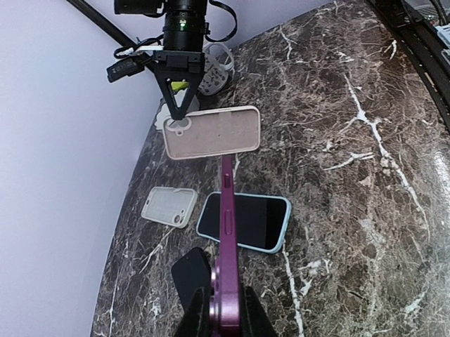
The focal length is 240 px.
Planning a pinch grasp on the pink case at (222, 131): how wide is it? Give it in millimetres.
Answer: 72mm
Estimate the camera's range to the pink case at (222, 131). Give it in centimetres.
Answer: 36.1cm
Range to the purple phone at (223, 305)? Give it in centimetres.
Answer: 7.3cm
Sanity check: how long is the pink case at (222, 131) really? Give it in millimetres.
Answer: 148mm
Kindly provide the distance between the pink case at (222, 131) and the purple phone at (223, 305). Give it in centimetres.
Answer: 30.6cm
